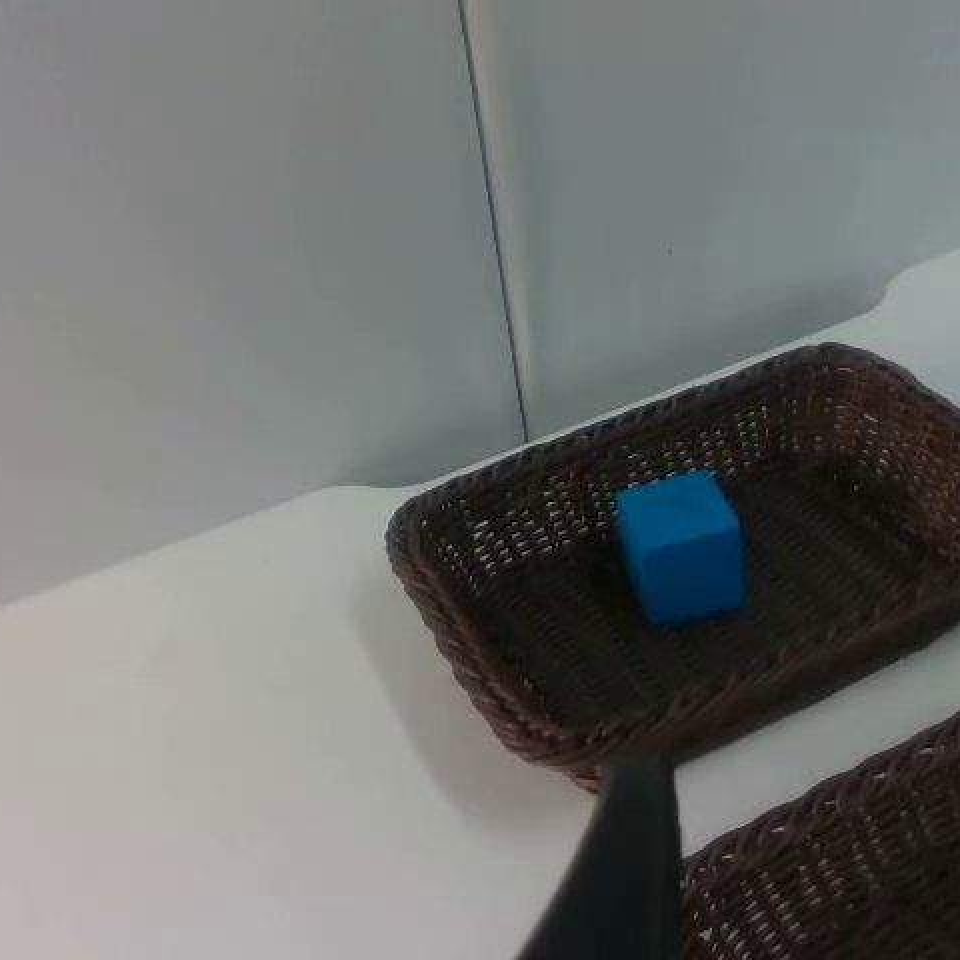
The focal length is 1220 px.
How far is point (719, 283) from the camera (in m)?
0.788
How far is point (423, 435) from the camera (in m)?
0.745
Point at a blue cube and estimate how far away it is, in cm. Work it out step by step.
Location: (681, 545)
Edge pixels: (666, 476), (702, 617)
Apparent span = sqrt((702 - 666)^2 + (617 - 476)^2) = 146 px
Physical span: about 7.1 cm
Distance from the camera = focal length * physical span / apparent span = 1220 * 7.1 / 146 = 59.3 cm
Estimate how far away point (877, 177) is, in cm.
80.1
